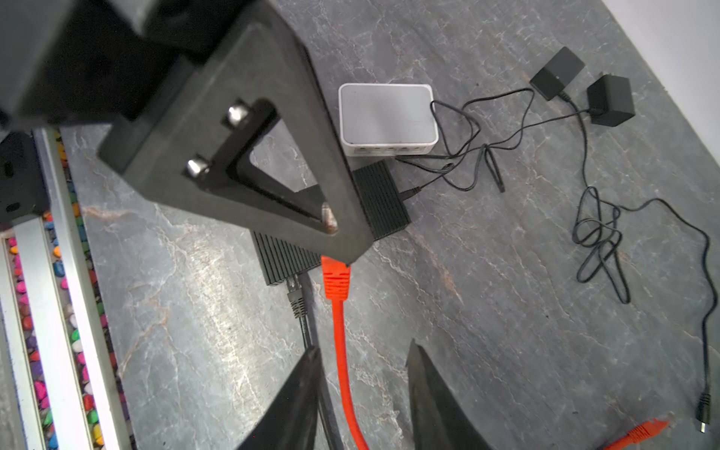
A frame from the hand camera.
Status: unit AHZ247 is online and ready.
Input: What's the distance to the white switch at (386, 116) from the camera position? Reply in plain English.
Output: From the viewpoint of this photo, the white switch at (386, 116) is 10.5 in away.
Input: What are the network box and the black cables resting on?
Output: They are resting on a grey, marbled surface.
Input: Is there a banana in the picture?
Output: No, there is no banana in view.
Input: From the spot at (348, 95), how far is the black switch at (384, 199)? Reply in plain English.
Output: The distance separating the spot at (348, 95) and the black switch at (384, 199) is roughly 4.5 in.
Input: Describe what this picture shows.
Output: A close view of a gripper above a grey marbled surface with orange and black cables, a white-and-grey box, a black ridged box, two small black blocks, and metal rails with colourful bits at the left.
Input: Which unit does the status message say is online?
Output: AHZ247
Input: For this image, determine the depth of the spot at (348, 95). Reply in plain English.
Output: In camera coordinates, the spot at (348, 95) has a depth of 10.5 in.
